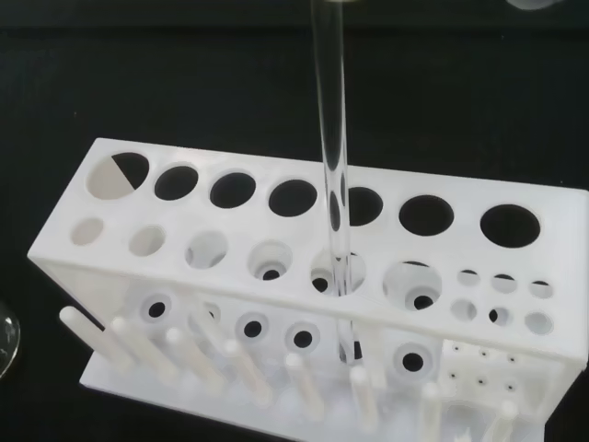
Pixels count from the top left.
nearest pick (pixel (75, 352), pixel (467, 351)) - Pixel (467, 351)
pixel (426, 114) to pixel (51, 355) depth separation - 6 cm
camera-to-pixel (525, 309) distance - 20 cm
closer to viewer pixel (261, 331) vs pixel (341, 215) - Pixel (341, 215)
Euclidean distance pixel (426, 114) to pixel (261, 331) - 18 cm
